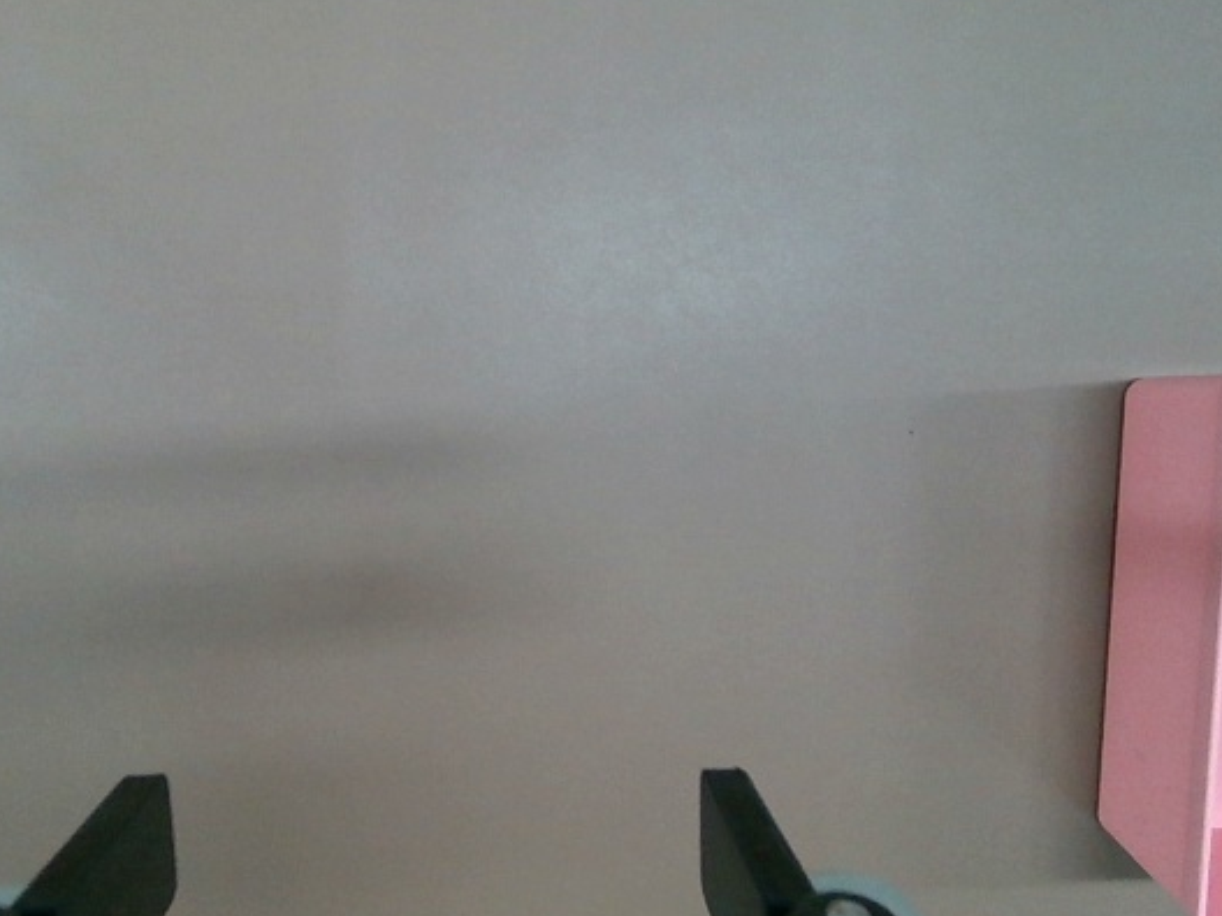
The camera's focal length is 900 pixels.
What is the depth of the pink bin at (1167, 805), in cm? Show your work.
Real span: about 29.8 cm
Opposite edges: (1167, 379), (1167, 889)
Span in the image = 889 - 379 = 510 px
Depth = focal length * real span / span in the image = 900 * 29.8 / 510 = 52.6 cm
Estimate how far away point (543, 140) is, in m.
0.542
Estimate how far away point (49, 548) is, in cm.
57.9
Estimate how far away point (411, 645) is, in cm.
58.4
